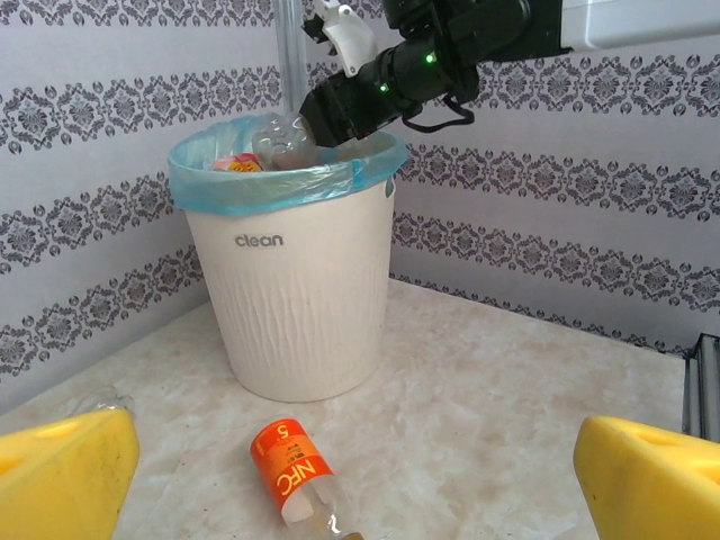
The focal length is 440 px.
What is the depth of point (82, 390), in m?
0.59
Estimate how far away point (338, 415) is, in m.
0.53
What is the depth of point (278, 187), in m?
0.40
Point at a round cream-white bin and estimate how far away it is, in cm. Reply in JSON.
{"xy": [296, 270], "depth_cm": 45.5}
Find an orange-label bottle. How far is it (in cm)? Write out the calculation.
Location: (286, 456)
Edge pixels: (261, 476), (311, 442)
Size in pixels = sqrt((311 - 261)^2 + (476 - 442)^2) = 60 px
True size: about 5.5 cm
Depth = focal length * true size / size in pixels = 440 * 5.5 / 60 = 40.3 cm
